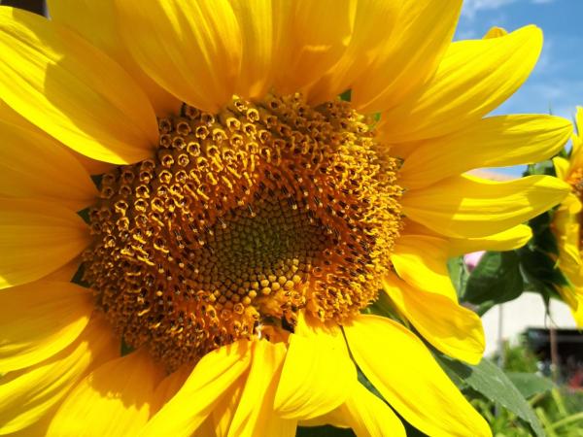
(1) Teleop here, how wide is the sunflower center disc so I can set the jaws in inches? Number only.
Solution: 4.9
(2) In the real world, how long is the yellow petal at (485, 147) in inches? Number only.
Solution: 2.7
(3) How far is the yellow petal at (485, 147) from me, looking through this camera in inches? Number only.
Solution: 15.8
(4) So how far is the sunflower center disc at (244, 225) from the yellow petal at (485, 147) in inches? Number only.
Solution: 3.9
